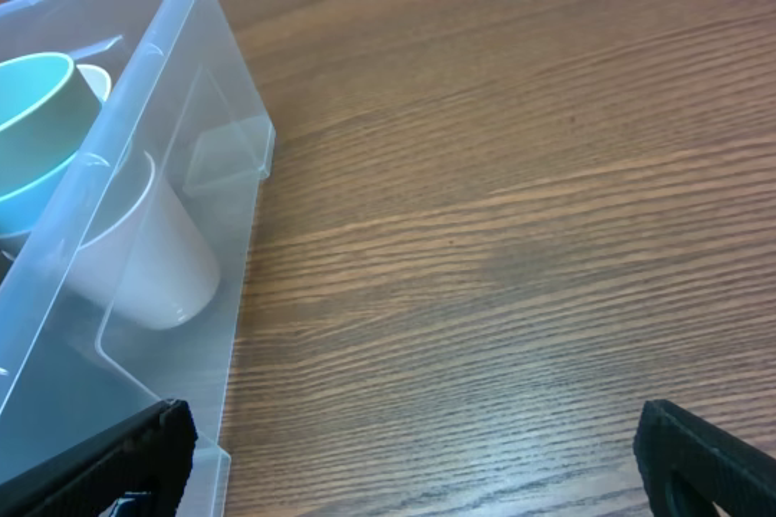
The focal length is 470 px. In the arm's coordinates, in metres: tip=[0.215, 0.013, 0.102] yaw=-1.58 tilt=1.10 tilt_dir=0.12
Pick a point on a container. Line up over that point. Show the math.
Container: pixel (62, 368)
Where the gripper would land: (473, 515)
Offset right in the image ≈ -0.108 m
Offset up in the image ≈ 0.026 m
Image right, in the arm's axes = (cos(yaw), sin(yaw)) = (cos(-1.58), sin(-1.58)) = (-0.009, -1.000)
Image up, in the arm's axes = (-sin(yaw), cos(yaw)) = (1.000, -0.009)
Move = offset right * image right + offset up * image up = -0.108 * (-0.009, -1.000) + 0.026 * (1.000, -0.009) = (0.027, 0.108) m
Target = tip + move = (0.215, 0.013) + (0.027, 0.108) = (0.242, 0.121) m
Length of the move = sqrt(0.027^2 + 0.108^2) = 0.111 m
Lined up to begin with (within 0.02 m)? 0.111 >= 0.02, so no
